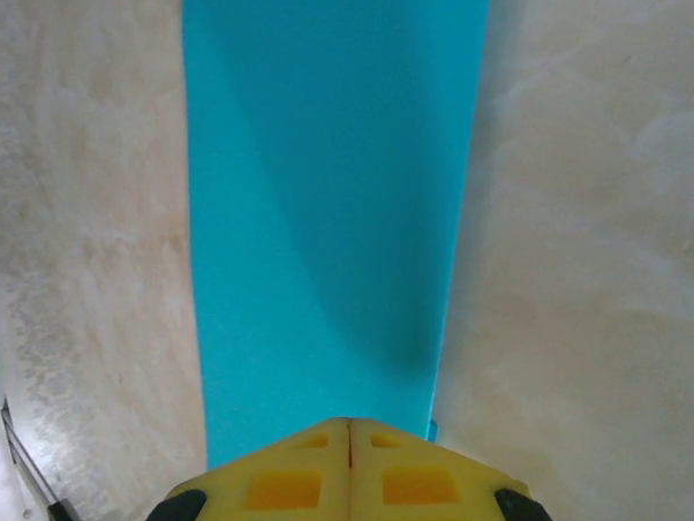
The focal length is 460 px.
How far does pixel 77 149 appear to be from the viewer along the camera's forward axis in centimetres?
21.0

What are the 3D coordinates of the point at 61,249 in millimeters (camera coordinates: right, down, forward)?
(-164, -6, 258)

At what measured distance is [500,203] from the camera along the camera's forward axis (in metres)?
0.079

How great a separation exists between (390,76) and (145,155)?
0.112 metres

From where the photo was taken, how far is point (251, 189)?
4.91 inches

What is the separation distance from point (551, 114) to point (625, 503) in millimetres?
65

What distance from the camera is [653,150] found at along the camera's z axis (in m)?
0.063

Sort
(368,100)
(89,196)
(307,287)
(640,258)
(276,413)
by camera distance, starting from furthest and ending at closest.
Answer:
(89,196), (276,413), (307,287), (368,100), (640,258)

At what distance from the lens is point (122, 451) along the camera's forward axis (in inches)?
10.11

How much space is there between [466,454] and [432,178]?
57 millimetres

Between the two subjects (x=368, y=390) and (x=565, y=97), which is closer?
(x=565, y=97)

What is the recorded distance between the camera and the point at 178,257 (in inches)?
6.41

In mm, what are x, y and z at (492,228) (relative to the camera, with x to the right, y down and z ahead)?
(26, -6, 80)

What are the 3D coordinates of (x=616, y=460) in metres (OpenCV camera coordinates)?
(0.044, 0.033, 0.073)

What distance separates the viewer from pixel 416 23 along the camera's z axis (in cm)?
8.2

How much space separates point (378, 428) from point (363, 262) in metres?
0.036

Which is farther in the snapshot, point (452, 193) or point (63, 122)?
point (63, 122)

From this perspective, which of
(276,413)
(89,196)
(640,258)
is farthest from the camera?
(89,196)

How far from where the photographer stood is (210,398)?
16.7cm

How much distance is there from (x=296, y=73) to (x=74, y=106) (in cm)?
15.1

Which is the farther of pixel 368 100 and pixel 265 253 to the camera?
pixel 265 253

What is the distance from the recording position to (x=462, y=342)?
0.292 feet
